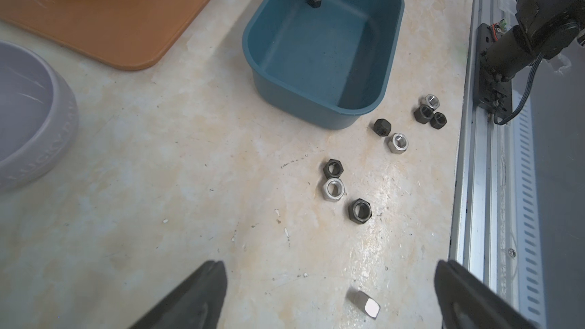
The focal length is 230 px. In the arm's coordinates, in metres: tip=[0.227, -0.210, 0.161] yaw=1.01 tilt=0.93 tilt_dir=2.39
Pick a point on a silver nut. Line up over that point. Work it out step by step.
Silver nut: pixel (398, 144)
Where the gripper would land: (288, 258)
Gap right in the picture: about 0.142 m
Gap up in the picture: about 0.128 m
Picture right, in the arm's axes = (cos(yaw), sin(yaw)) = (cos(1.01), sin(1.01)) = (0.532, 0.847)
Picture up, in the arm's axes = (-sin(yaw), cos(yaw)) = (-0.847, 0.532)
Move = gap right * picture right + gap up * picture up = 0.142 * (0.532, 0.847) + 0.128 * (-0.847, 0.532) = (-0.033, 0.188) m
Target = tip + move = (0.227, -0.210) + (-0.033, 0.188) = (0.194, -0.022) m
Distance to move = sqrt((-0.033)^2 + 0.188^2) = 0.191 m
Lined up before the move (within 0.02 m)? 0.191 >= 0.02, so no
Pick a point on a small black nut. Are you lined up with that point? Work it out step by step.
Small black nut: pixel (382, 126)
Where the gripper would land: (288, 258)
Gap right in the picture: about 0.111 m
Gap up in the picture: about 0.142 m
Picture right, in the arm's axes = (cos(yaw), sin(yaw)) = (cos(1.01), sin(1.01)) = (0.532, 0.847)
Picture up, in the arm's axes = (-sin(yaw), cos(yaw)) = (-0.847, 0.532)
Move = gap right * picture right + gap up * picture up = 0.111 * (0.532, 0.847) + 0.142 * (-0.847, 0.532) = (-0.061, 0.170) m
Target = tip + move = (0.227, -0.210) + (-0.061, 0.170) = (0.166, -0.040) m
Distance to move = sqrt((-0.061)^2 + 0.170^2) = 0.181 m
Lined up (within 0.02 m)? 0.181 >= 0.02, so no
